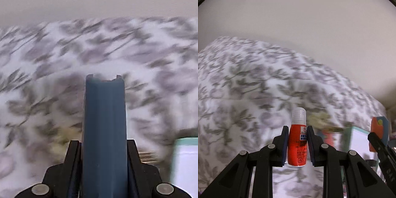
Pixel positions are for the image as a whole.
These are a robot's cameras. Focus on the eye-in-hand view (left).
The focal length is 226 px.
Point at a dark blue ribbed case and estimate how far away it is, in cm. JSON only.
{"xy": [104, 152], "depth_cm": 8.8}
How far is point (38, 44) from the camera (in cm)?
44.6
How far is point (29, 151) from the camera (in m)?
0.29
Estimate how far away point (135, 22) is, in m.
0.41
